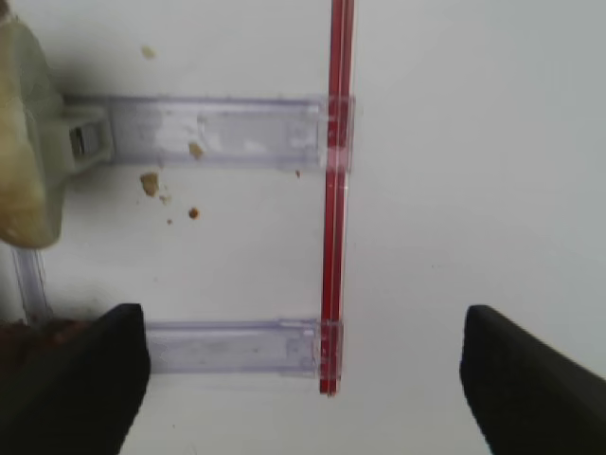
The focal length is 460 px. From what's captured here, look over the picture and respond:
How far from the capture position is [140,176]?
0.24 meters

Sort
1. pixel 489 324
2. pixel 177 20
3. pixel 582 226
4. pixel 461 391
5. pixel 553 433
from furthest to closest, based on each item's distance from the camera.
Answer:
pixel 461 391, pixel 582 226, pixel 177 20, pixel 489 324, pixel 553 433

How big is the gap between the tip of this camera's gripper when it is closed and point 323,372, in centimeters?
17.3

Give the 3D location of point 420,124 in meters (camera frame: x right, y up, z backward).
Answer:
(0.058, 0.044, -0.232)

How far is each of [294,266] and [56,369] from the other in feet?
0.57

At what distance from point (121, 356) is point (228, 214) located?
0.14 m

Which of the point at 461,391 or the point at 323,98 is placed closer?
the point at 323,98

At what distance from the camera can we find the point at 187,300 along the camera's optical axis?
26.0cm

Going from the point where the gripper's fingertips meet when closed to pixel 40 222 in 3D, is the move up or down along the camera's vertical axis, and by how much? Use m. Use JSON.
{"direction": "up", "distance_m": 0.030}

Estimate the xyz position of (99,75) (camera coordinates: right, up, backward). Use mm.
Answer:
(-97, 65, -219)

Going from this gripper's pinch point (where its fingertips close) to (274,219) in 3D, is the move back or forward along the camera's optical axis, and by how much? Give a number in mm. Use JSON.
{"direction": "forward", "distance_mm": 127}

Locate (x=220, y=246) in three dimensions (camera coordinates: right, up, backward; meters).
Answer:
(-0.046, -0.018, -0.250)

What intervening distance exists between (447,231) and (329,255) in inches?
2.58

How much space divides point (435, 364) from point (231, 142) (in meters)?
0.18

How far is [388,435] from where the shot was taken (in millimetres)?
298

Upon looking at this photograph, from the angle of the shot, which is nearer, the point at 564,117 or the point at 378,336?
the point at 564,117

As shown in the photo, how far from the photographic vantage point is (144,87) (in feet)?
0.73

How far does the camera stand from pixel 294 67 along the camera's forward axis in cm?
22.0

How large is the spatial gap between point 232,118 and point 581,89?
0.17 meters

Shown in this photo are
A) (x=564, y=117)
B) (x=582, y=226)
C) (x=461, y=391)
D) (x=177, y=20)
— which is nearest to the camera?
(x=177, y=20)

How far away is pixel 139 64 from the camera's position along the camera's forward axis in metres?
0.22

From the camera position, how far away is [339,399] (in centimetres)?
28.7

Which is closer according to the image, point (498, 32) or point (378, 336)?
point (498, 32)

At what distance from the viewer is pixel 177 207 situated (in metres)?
0.24

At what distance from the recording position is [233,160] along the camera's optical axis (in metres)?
0.23

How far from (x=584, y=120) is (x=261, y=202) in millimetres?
168

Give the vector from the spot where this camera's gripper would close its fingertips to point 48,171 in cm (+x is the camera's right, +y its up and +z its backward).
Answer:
(-9.8, 4.9, -5.9)
